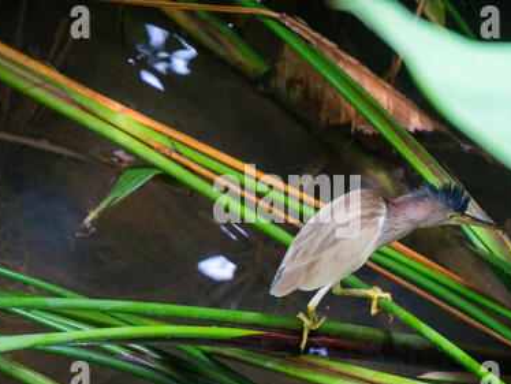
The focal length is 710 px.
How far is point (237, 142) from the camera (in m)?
1.016
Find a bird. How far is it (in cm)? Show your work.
Pixel: (361, 238)
Endpoints: (271, 290), (462, 189)
Size in the image = sqrt((462 - 271)**2 + (290 - 189)**2) = 216 px
Physical size ~ 22.7 cm
Depth = focal length * physical size / size in the image = 710 * 22.7 / 216 = 74.6 cm
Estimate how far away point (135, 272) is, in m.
0.964
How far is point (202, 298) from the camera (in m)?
0.940
